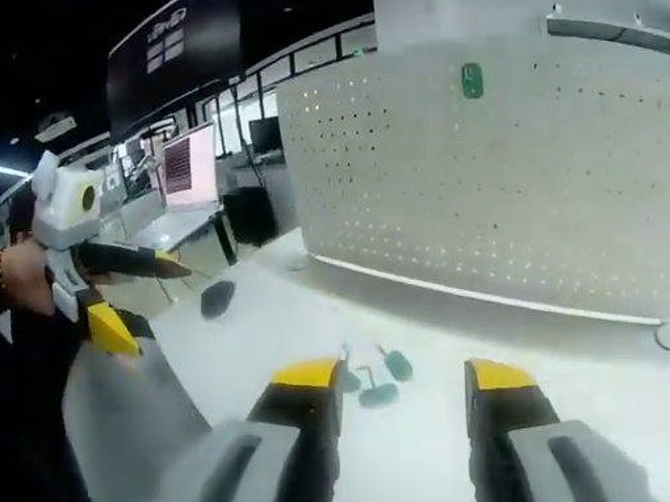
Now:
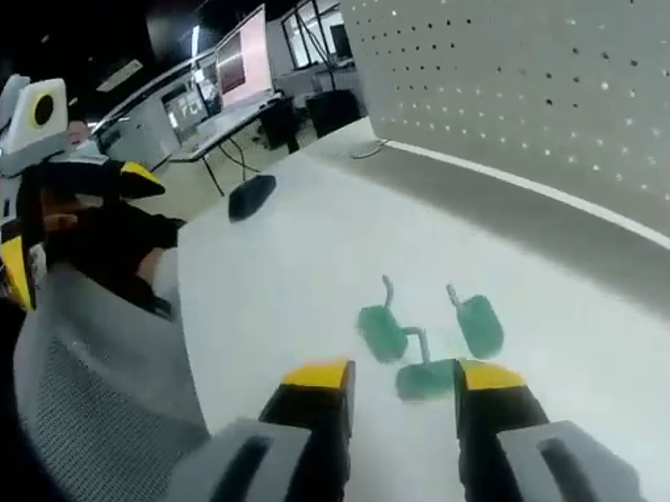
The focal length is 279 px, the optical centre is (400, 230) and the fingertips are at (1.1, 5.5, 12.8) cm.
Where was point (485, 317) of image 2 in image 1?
[401, 362]
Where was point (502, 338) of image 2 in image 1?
[412, 374]
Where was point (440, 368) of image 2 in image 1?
[383, 389]
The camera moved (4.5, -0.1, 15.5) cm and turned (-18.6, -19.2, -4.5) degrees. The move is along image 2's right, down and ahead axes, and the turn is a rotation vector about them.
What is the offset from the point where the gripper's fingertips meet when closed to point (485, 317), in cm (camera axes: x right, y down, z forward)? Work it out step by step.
In image 1: (401, 362)
Lens distortion: too large to triangulate
Depth by eye ≈ 17.1 cm
Right of the camera ≈ 5.6 cm
Down from the camera ≈ 5.7 cm
From the fingertips = (right, down, depth) − fingertips = (5.6, 5.7, 17.1) − (1.1, 5.5, 12.8) = (4.5, 0.2, 4.3) cm
If I closed now, would that point be between the fingertips? no
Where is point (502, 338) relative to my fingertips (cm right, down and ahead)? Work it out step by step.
In image 1: (412, 374)
Lens distortion: too large to triangulate
Depth by eye ≈ 15.6 cm
Right of the camera ≈ 6.4 cm
Down from the camera ≈ 6.7 cm
From the fingertips = (right, down, depth) − fingertips = (6.4, 6.7, 15.6) − (1.1, 5.5, 12.8) = (5.3, 1.2, 2.8) cm
If I closed now, would that point be between the fingertips? no
